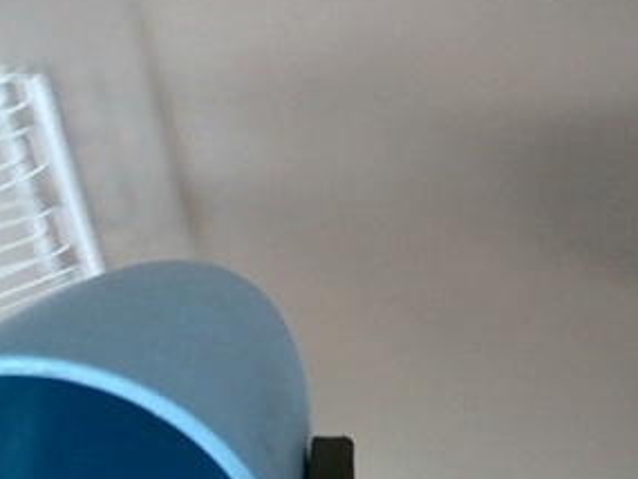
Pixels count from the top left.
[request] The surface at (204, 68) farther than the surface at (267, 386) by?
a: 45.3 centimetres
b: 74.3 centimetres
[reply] a
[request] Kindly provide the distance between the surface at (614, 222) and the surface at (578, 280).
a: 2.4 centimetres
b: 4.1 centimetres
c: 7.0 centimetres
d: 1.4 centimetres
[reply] b
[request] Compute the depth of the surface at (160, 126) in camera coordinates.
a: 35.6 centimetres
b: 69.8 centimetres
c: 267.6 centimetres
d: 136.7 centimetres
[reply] b
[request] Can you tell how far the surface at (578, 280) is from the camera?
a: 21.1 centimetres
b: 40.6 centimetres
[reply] b
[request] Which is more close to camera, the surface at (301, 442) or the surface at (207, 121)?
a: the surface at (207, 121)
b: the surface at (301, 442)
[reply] b
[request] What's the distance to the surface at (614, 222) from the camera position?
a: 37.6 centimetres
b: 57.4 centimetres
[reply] a
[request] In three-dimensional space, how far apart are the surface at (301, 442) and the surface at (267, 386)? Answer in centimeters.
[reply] 1.3 centimetres
